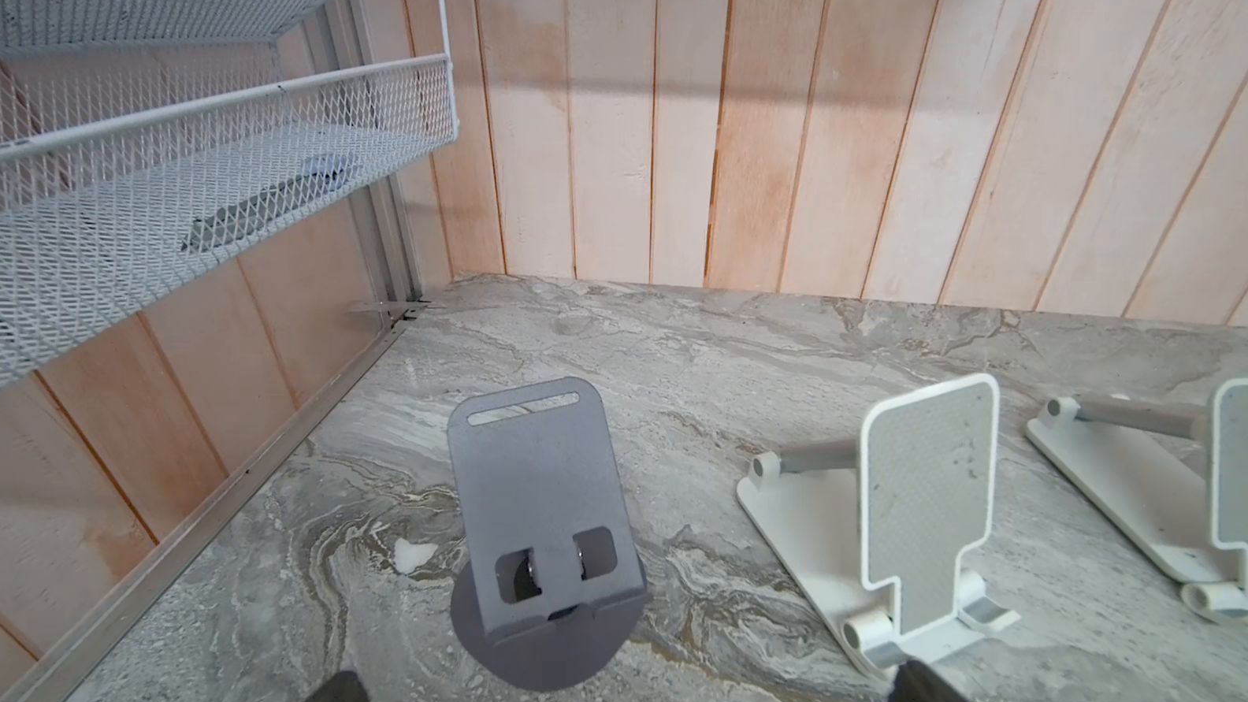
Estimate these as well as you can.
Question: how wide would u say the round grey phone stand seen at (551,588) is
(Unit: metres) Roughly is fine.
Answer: 0.06 m

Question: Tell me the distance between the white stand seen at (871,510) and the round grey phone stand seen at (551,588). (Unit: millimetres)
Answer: 118 mm

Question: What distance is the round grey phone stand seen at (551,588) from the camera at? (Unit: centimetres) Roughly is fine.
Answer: 19 cm

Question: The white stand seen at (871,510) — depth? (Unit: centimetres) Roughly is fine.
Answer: 19 cm

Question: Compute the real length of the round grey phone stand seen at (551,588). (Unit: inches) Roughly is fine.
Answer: 4 in

